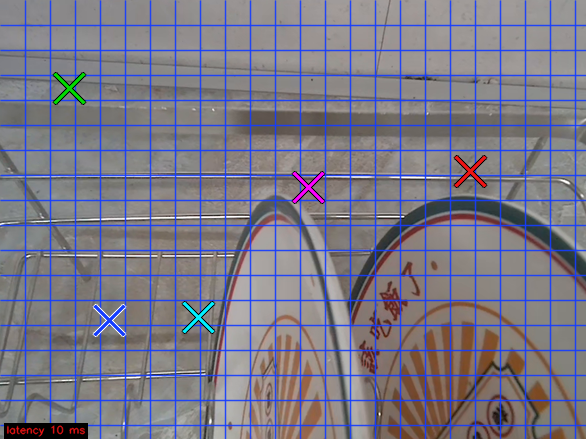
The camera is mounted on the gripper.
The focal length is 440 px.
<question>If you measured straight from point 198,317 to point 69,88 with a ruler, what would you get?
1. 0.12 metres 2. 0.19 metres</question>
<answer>2</answer>
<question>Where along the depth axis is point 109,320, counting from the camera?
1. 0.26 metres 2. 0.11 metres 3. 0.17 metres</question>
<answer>1</answer>
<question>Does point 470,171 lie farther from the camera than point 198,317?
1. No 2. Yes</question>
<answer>2</answer>
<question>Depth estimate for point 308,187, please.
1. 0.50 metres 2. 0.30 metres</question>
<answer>2</answer>
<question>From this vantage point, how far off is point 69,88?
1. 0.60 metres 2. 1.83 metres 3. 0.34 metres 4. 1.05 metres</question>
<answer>3</answer>
